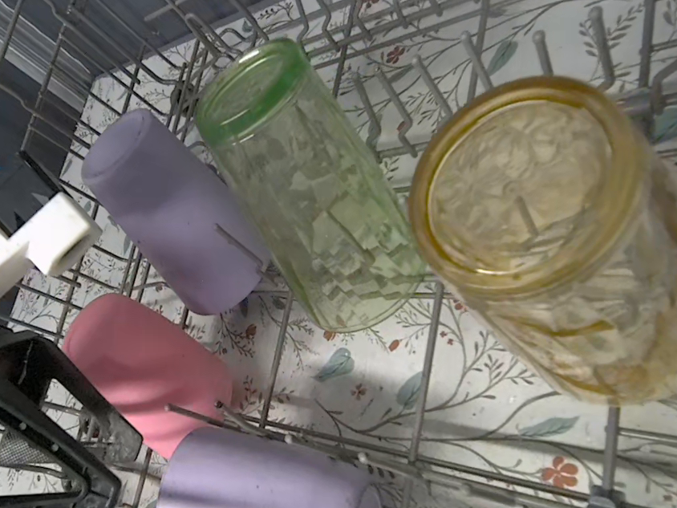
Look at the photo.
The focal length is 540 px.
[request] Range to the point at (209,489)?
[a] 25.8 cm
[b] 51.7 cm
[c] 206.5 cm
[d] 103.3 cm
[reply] [a]
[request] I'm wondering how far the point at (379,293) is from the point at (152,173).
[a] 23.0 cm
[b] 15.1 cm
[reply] [b]
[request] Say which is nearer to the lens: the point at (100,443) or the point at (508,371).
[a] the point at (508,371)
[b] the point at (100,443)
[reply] [b]
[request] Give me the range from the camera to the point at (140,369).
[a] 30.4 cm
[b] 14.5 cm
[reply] [a]
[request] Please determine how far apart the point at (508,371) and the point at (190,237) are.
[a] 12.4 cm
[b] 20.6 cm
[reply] [b]
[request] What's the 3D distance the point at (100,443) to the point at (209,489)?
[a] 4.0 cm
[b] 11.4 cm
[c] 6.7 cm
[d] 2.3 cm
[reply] [c]
